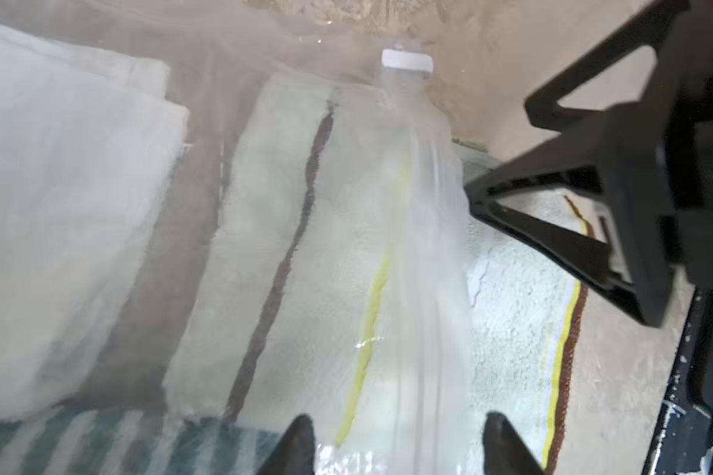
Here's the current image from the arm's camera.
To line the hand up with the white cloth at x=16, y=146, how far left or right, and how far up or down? left by 172 mm / up by 33 mm
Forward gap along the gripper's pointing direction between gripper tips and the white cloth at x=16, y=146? 107 mm
